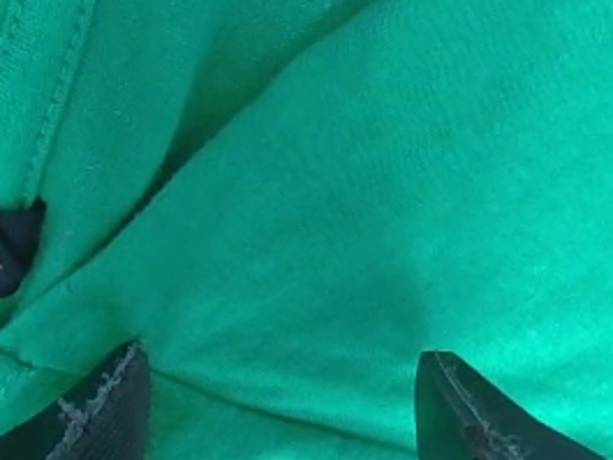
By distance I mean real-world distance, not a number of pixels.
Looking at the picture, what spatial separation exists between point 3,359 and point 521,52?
0.094 meters

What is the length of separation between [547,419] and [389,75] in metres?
0.081

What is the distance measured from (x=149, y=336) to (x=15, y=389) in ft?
0.076

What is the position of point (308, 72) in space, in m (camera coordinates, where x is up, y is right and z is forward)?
(0.023, 0.000, 0.135)

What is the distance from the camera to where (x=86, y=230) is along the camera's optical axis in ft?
0.449

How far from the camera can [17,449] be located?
0.099m

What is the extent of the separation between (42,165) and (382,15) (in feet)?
0.177

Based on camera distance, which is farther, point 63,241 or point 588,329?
point 588,329

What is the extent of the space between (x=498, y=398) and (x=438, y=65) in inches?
2.03

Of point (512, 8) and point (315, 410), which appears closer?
point (512, 8)

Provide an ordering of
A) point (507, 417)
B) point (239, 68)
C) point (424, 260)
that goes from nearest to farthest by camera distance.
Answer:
point (507, 417) < point (239, 68) < point (424, 260)

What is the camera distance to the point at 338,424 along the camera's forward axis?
0.165 m

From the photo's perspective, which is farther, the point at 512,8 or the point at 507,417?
the point at 512,8

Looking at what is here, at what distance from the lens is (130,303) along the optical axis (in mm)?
144

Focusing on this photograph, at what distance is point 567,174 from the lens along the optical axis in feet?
0.500

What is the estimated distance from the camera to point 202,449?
161 mm

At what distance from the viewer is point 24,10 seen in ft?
0.400

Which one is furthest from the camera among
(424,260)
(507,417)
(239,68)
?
(424,260)

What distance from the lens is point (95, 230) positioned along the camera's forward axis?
0.451ft

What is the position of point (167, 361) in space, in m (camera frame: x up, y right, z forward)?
(-0.022, -0.023, 0.151)

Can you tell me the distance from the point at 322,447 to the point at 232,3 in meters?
0.082

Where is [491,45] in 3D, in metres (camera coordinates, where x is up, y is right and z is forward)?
(0.028, 0.028, 0.139)

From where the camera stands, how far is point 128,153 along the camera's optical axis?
0.133 meters
